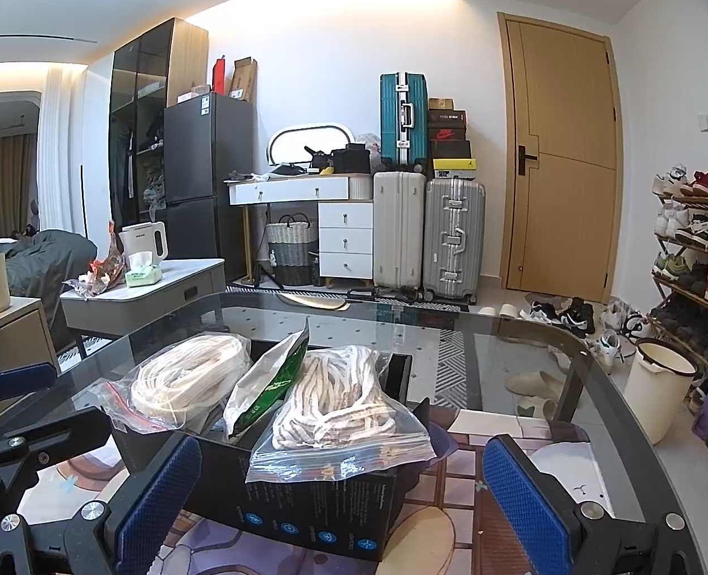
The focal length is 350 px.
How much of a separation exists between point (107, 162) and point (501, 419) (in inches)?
135.88

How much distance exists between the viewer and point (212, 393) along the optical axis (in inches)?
7.04

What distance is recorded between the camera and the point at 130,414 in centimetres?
15.2

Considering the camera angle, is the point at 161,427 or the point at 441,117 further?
the point at 441,117

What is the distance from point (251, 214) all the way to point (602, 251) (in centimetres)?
265.1

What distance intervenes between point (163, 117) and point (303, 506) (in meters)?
2.91

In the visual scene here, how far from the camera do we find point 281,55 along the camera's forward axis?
90.22 inches

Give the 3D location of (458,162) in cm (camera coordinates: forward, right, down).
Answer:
(191.5, 61.8, -76.3)

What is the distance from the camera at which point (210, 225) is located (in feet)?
7.43

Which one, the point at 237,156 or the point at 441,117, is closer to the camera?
the point at 441,117

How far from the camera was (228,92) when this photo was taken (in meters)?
2.38

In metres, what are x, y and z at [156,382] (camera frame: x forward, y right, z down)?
(0.172, -0.116, 0.052)

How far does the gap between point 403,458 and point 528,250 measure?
98.73 inches

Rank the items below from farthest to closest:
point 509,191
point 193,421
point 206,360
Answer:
1. point 509,191
2. point 206,360
3. point 193,421

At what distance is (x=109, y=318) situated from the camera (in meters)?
1.00

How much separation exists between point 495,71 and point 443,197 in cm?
119.3

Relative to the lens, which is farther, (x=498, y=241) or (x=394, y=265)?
(x=498, y=241)

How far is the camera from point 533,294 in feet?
7.46

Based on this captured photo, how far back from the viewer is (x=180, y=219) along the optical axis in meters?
2.33

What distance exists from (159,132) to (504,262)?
2.90 metres

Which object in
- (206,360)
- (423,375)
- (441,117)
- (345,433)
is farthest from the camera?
(441,117)

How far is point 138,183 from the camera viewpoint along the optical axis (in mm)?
2473

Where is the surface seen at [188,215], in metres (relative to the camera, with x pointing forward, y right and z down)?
(2.303, -1.205, -0.572)
